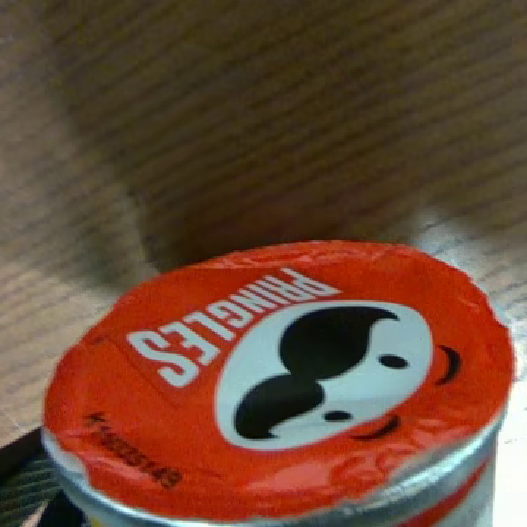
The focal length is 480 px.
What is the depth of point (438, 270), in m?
0.078
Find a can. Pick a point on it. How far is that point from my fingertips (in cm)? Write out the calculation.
Where the fingertips would meet: pixel (319, 436), depth ~ 9.5 cm
Can: pixel (277, 395), depth ~ 5.9 cm
Forward = object depth - fingertip depth = 5.9 - 9.5 = -3.6 cm
Right of the fingertips ~ -0.5 cm
Down from the fingertips ~ -1.8 cm
Distance = sqrt(forward**2 + right**2 + down**2) = sqrt((-3.6)**2 + (-0.5)**2 + (-1.8)**2) = 4.1 cm
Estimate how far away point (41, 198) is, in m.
0.104
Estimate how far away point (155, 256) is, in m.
0.109
